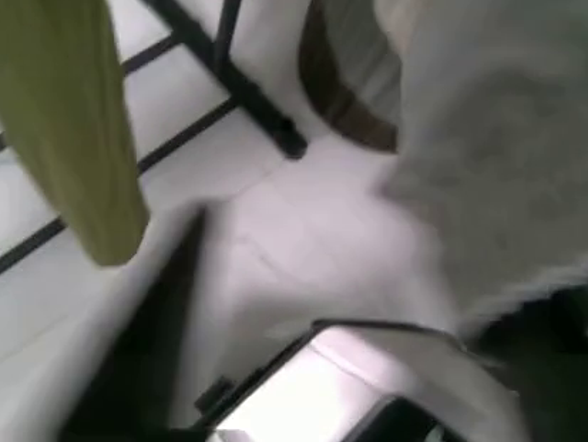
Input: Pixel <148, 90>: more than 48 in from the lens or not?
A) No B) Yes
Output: A)
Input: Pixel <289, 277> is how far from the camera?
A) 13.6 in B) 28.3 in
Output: B)
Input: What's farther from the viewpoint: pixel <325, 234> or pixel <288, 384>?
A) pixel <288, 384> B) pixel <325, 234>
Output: B)
